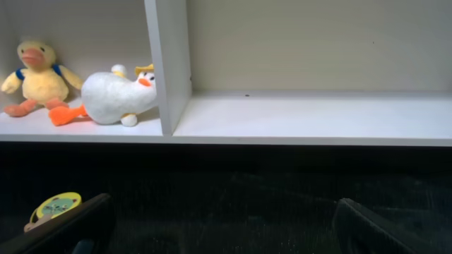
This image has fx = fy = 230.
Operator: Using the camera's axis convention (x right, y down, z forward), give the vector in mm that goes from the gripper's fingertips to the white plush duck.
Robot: [-154, -74, 229]
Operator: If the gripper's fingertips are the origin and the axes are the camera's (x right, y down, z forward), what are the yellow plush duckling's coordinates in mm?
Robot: [-306, -97, 293]
